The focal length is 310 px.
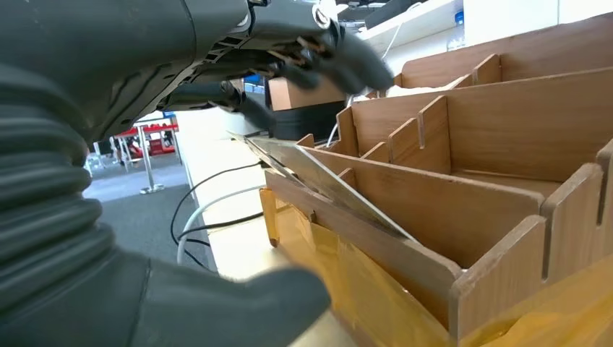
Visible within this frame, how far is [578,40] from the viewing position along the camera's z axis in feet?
0.545

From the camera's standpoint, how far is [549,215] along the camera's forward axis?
0.088 meters

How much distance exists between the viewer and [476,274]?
82mm

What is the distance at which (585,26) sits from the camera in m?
0.162

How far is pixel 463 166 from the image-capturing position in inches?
7.65

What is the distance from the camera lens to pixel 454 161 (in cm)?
19.9

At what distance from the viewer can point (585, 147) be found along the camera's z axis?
13.7 centimetres

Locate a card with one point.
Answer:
(324,183)

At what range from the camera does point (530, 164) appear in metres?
0.159
